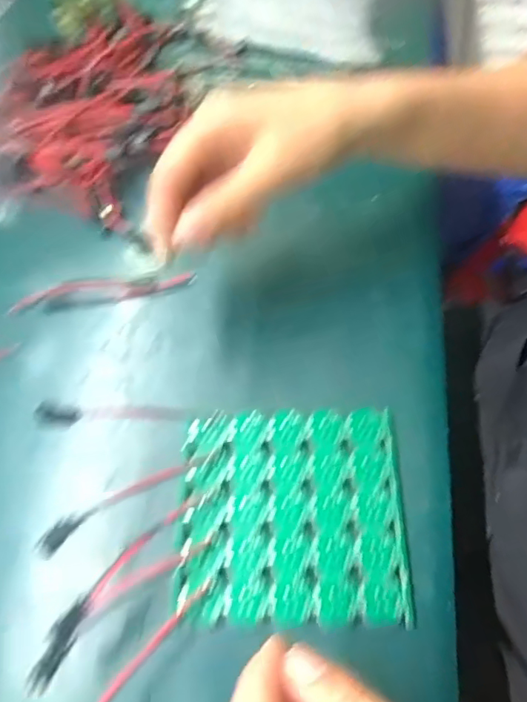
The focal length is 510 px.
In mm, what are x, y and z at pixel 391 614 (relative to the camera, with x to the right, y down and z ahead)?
(62, 128, 251)

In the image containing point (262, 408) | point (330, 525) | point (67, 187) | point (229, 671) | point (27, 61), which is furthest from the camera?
point (27, 61)

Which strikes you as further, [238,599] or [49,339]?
[49,339]

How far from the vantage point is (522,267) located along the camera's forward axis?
0.857m

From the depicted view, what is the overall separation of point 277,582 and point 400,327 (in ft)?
0.557

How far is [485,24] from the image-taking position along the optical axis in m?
0.967

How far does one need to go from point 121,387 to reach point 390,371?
16.7cm

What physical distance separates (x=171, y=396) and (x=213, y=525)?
0.083 meters

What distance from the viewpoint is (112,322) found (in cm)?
33.7

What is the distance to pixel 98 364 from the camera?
324 mm

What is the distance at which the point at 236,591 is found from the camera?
0.260m

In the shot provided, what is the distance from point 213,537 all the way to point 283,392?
0.094m

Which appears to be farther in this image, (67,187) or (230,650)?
(67,187)

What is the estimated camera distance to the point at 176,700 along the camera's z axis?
0.246 meters

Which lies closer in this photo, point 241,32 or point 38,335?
point 38,335

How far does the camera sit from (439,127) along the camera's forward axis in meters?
0.288

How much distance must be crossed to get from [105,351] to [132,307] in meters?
0.035

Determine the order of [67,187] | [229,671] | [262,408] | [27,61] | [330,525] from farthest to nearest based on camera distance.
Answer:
[27,61] > [67,187] > [262,408] > [330,525] > [229,671]

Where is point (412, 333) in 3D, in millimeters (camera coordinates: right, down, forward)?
(96, -11, 328)

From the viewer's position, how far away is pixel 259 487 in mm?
281

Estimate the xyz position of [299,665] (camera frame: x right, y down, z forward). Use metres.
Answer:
(0.012, 0.107, 0.176)

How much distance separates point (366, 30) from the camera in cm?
45.1

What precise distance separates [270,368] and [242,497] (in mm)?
83
